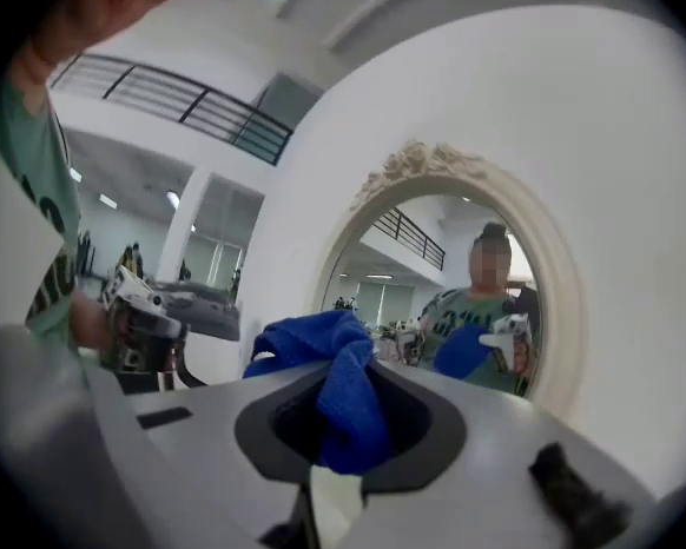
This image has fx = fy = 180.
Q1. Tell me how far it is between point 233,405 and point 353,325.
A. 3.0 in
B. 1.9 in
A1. A

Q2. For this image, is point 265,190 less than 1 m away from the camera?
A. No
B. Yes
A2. A

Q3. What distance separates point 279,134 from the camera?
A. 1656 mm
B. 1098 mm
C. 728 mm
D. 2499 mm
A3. D

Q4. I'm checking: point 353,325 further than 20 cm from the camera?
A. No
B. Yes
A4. A

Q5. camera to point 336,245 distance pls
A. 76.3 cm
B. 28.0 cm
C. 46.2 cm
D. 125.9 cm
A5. C

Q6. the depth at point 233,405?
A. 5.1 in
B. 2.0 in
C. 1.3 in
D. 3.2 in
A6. B

